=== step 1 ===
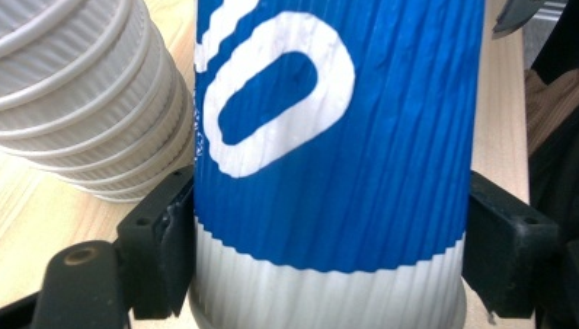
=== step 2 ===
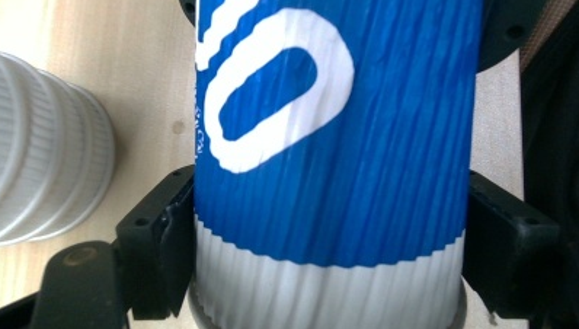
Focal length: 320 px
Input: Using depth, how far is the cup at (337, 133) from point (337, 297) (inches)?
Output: ~1.1 inches
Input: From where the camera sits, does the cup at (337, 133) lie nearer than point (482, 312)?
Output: Yep
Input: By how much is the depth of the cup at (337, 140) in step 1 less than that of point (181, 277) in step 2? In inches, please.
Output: 1.1 inches
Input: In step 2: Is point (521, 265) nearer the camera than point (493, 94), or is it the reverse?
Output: Point (521, 265)
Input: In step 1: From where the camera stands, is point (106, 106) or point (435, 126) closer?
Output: Point (435, 126)
